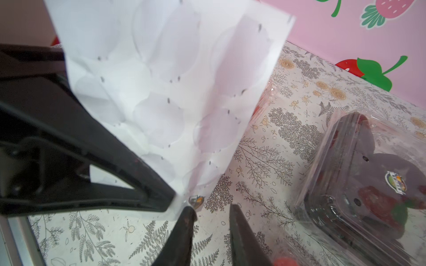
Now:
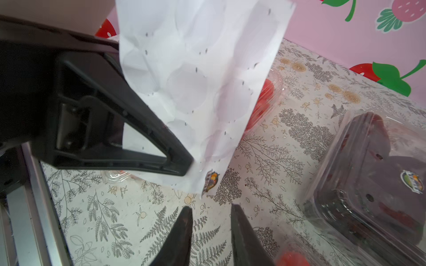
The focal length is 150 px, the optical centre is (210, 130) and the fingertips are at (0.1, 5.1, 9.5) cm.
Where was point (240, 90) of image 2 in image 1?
[225, 119]
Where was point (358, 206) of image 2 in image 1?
[346, 210]
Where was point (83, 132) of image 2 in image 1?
[36, 172]
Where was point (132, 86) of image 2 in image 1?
[93, 115]
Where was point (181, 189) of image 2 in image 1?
[165, 219]
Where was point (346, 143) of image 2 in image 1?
[334, 144]
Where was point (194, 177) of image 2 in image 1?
[177, 208]
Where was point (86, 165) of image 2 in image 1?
[44, 209]
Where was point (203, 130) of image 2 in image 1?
[184, 164]
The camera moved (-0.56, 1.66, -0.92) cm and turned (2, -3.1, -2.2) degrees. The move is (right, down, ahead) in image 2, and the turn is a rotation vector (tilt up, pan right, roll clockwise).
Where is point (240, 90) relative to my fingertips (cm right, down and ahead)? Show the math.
In image 1: (225, 119)
Lens distortion: small
With the camera's turn undone = (225, 119) rotated by (-2, 3.1, 2.2) degrees = (234, 125)
Disparity in y = 125 - 90 = 35 px
Pixels from centre = 125 - 130 = -5 px
Depth = (focal length * move down - pixels from centre * move ahead) / disparity = (150 * 1.66 - (-5) * (-0.92)) / 35 = (249 - 4.6) / 35 = 244.4 / 35 = 7.0 cm
Right of the camera: about 1.4 cm
Down from the camera: about -1.7 cm
Offset = (right, down, depth) - fingertips = (1.4, -1.7, 7.0) - (0.1, 5.1, 9.5) = (1.3, -6.8, -2.5) cm
Between the fingers? no
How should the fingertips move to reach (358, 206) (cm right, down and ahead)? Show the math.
In image 1: (346, 210)
Lens distortion: small
With the camera's turn undone = (346, 210) rotated by (-2, 3.1, 2.2) degrees = (361, 227)
Disparity in y = 227 - 206 = 21 px
Pixels from centre = 227 - 130 = 97 px
Depth = (focal length * move down - pixels from centre * move ahead) / disparity = (150 * 1.66 - 97 * (-0.92)) / 21 = (249 - (-89.24)) / 21 = 338.24 / 21 = 16.1 cm
Right of the camera: about 16.1 cm
Down from the camera: about 7.7 cm
Offset = (right, down, depth) - fingertips = (16.1, 7.7, 16.1) - (0.1, 5.1, 9.5) = (16.0, 2.6, 6.6) cm
Between the fingers? no
